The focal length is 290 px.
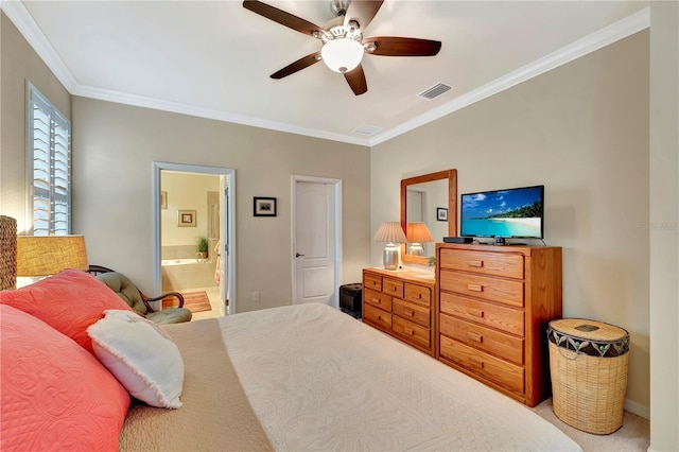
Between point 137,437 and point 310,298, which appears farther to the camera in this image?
point 310,298

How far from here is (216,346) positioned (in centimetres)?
158

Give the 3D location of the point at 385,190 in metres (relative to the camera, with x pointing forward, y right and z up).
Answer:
(4.37, 0.69, 0.53)

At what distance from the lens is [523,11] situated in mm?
1880

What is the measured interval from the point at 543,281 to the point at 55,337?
2.71 m

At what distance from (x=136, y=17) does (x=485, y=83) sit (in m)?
2.89

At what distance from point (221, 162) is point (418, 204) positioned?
2521 millimetres

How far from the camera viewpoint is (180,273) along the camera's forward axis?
570 cm

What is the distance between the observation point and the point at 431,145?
357 centimetres

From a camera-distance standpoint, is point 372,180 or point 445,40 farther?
point 372,180

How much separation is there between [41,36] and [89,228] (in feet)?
5.52

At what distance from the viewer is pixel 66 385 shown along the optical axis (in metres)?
0.68

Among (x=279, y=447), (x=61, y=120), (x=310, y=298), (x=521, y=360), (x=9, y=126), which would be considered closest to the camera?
(x=279, y=447)

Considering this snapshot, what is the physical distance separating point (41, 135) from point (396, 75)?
2.90 metres

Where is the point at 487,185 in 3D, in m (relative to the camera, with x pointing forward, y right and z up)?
(2.93, 1.48, 0.41)

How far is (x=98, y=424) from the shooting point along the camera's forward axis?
0.70 metres

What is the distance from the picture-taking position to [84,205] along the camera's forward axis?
2.94 metres

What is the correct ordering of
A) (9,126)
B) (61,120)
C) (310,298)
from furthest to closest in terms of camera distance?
(310,298) > (61,120) > (9,126)

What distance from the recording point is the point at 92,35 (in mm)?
2139

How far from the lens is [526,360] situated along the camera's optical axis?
7.05 ft

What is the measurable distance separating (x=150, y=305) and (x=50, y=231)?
125 cm

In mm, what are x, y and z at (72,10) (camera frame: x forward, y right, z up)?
(1903, -1738, 1407)

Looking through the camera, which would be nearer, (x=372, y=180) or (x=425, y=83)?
(x=425, y=83)
